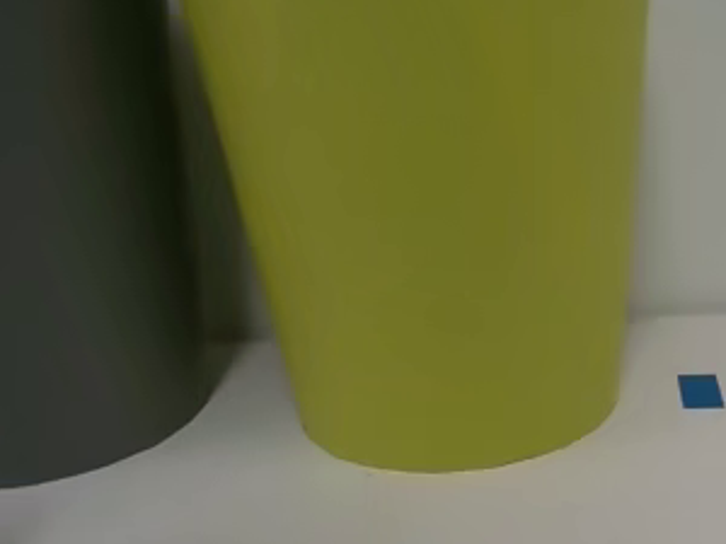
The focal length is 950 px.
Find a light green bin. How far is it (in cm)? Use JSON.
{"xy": [429, 129], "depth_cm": 33.2}
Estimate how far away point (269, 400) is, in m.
0.487
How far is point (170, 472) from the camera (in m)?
0.424
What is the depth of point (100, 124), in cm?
37.9
